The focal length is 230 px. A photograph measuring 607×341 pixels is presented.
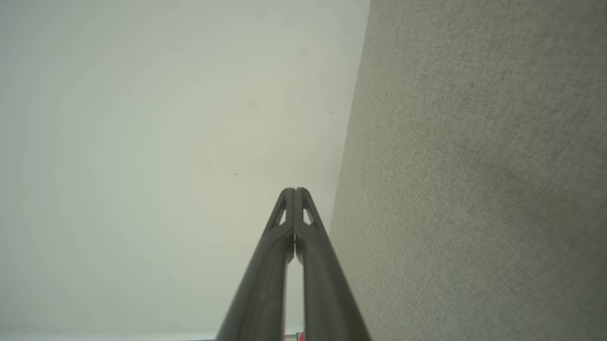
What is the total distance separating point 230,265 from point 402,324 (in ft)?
2.417

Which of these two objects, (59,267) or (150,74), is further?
(59,267)

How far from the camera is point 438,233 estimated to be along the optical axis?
0.551 ft

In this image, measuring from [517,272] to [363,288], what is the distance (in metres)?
0.205

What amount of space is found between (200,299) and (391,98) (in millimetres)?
1039

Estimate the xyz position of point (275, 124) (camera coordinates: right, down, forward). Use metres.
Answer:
(-0.065, -0.109, 0.568)

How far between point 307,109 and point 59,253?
3.080 feet

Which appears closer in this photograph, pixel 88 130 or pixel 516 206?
pixel 516 206

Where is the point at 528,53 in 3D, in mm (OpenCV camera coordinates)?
(111, -57, 108)

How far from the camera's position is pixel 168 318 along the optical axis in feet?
3.240

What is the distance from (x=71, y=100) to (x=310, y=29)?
55.5 cm

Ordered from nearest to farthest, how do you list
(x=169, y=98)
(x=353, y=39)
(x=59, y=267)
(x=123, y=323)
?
(x=353, y=39) < (x=169, y=98) < (x=59, y=267) < (x=123, y=323)

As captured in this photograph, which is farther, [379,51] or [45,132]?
[45,132]

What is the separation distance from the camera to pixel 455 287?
0.153 metres

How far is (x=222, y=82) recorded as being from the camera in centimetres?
51.0

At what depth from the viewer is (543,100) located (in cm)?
10.2

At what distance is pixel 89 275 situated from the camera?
80.1 cm

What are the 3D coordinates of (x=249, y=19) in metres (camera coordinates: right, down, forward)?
(-0.102, -0.296, 0.451)

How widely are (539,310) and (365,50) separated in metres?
0.330

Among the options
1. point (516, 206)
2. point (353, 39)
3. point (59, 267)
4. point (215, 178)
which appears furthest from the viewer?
point (59, 267)

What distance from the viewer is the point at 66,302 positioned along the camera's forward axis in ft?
2.842

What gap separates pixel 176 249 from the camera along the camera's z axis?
0.767m

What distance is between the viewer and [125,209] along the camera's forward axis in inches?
26.34
